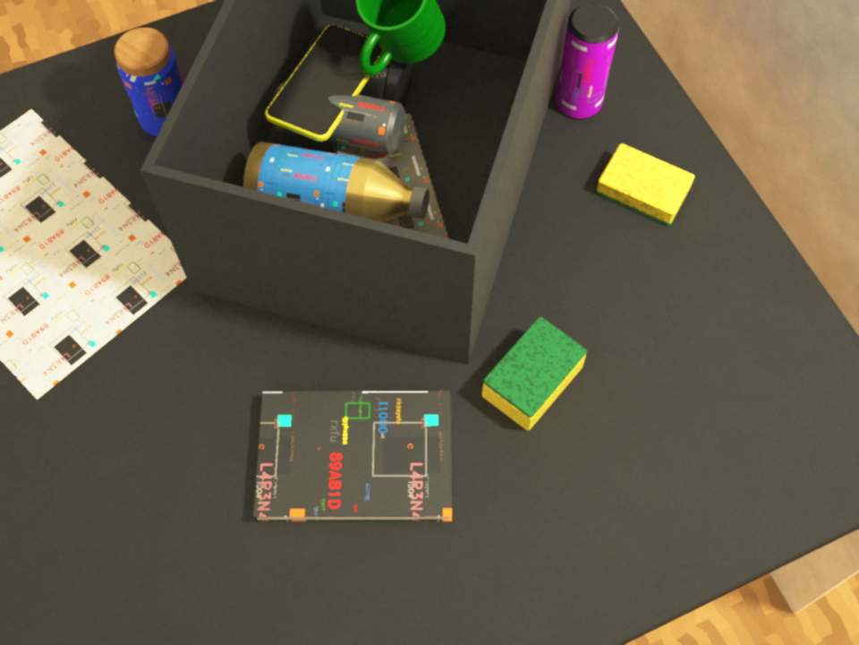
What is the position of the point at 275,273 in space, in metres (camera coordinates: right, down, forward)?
(-0.148, -0.047, 1.028)

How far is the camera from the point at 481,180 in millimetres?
1178

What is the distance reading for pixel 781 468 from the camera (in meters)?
1.03

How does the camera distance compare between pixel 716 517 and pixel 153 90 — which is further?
pixel 153 90

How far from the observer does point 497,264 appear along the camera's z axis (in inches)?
44.16

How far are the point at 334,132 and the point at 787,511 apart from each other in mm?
586

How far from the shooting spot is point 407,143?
1.15 metres

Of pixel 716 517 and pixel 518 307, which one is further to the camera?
pixel 518 307

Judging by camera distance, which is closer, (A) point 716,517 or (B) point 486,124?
(A) point 716,517

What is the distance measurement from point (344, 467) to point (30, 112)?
1.871 feet

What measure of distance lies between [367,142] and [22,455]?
0.46 meters

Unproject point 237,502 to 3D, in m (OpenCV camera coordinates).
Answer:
(-0.183, 0.171, 1.022)

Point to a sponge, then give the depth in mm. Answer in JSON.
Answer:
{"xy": [644, 184], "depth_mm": 1145}

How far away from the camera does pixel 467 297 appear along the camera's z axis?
0.96 meters

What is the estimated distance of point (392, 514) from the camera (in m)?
1.00

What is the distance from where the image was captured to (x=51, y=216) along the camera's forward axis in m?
1.16

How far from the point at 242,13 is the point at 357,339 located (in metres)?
0.34

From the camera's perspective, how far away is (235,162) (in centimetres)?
112.6

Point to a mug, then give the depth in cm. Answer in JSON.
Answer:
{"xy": [403, 37], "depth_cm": 108.4}
